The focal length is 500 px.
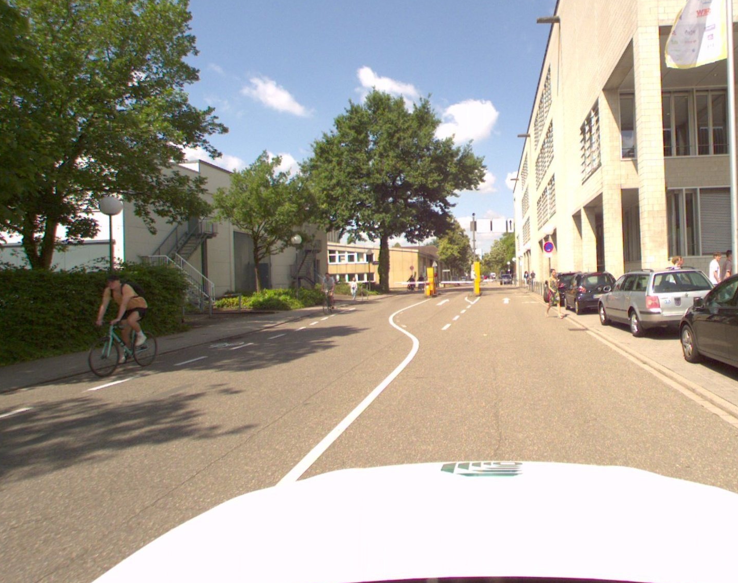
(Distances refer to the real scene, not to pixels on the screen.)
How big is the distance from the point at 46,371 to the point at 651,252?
15.1 m

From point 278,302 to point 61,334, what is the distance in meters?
13.7

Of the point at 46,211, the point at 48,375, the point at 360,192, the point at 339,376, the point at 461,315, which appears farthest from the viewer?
the point at 360,192

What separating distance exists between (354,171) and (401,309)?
22.8 metres

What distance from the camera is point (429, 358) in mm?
9136

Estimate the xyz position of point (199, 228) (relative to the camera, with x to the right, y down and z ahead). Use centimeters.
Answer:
(-952, -371, 3227)

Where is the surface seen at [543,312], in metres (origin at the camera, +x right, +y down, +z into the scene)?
(6.77, 0.83, 18.41)

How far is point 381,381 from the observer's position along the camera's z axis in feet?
24.2

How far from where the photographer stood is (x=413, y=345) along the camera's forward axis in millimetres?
11018

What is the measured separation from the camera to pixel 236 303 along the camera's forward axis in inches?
1077

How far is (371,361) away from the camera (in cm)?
916

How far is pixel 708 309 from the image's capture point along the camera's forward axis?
250 inches

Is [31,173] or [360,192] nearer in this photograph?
[31,173]

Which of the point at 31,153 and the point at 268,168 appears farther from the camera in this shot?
the point at 268,168

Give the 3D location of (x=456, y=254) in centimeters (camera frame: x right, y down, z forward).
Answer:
(1338, -551, 7377)

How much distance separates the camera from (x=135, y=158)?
1800 centimetres

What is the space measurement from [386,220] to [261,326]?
26047 mm

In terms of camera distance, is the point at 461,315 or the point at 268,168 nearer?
the point at 461,315

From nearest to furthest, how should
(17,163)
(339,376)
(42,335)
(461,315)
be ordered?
(339,376) → (17,163) → (42,335) → (461,315)

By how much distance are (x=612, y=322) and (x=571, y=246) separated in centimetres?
1681

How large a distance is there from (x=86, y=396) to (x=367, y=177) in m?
40.7

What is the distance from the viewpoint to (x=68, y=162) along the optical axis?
1607 centimetres

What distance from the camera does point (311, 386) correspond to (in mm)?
7322
